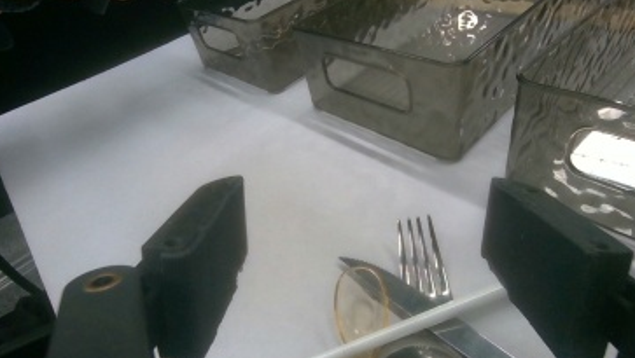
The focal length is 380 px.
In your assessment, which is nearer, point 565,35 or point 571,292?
point 571,292

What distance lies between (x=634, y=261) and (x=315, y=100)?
0.25m

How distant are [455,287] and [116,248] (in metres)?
0.22

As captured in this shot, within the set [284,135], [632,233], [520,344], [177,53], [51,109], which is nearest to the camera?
[520,344]

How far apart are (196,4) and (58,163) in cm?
22.6

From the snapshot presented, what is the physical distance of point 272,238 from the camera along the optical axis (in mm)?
247

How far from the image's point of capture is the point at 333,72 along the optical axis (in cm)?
30.0

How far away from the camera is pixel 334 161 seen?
290mm

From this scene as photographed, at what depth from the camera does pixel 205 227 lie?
74 millimetres

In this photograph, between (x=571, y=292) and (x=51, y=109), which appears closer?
(x=571, y=292)

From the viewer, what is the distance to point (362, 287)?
206 millimetres

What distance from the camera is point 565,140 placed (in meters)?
0.19

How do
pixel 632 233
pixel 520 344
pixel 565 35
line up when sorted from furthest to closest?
pixel 565 35 → pixel 632 233 → pixel 520 344

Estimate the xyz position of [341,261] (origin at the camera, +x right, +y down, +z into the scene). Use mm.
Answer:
(14, 48, 221)

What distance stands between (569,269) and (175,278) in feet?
0.24

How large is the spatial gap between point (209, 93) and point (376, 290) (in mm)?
304

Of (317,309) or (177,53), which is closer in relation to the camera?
(317,309)

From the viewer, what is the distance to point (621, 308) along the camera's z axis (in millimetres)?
64

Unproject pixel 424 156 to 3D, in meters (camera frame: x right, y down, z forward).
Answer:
(0.078, -0.017, 0.274)

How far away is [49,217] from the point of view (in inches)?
12.16

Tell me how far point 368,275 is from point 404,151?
112mm

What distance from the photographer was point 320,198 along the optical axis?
0.868ft

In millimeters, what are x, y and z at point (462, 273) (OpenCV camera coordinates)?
(78, 51, 201)
